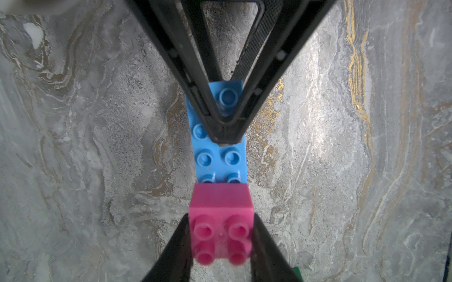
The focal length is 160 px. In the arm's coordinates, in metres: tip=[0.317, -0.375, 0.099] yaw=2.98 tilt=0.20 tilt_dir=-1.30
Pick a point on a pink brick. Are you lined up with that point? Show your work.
Pink brick: pixel (221, 212)
Going straight down, the gripper lands at: (222, 222)
Error right in the image ≈ 0.001 m
Error up in the image ≈ 0.019 m
Image right, in the arm's axes = (cos(yaw), sin(yaw)) = (cos(2.98), sin(2.98)) = (-0.987, 0.161)
Image up, in the arm's axes = (-sin(yaw), cos(yaw)) = (-0.161, -0.987)
Move = error right × image right + error up × image up = 0.001 × (-0.987, 0.161) + 0.019 × (-0.161, -0.987) = (-0.004, -0.019) m
Target = tip + move = (0.317, -0.375) + (-0.004, -0.019) = (0.313, -0.394) m
Length of the move = √((-0.004)² + (-0.019)²) = 0.019 m
Lined up (within 0.02 m)? 0.019 < 0.02, so yes
